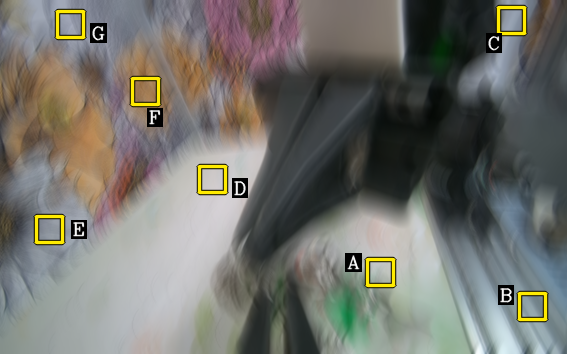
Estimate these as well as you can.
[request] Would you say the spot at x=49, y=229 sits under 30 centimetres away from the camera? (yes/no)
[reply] No
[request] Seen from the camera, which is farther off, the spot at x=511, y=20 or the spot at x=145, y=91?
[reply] spot at x=145, y=91
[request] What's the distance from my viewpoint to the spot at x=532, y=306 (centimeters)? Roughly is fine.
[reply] 23
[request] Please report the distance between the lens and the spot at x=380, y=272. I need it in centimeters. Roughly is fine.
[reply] 29
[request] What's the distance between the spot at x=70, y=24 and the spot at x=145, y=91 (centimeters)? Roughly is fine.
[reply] 21
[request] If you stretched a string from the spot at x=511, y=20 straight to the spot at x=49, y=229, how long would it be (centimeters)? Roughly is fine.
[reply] 87
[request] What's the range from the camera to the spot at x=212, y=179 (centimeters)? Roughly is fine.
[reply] 57
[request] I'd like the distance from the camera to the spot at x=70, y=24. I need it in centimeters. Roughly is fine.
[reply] 50
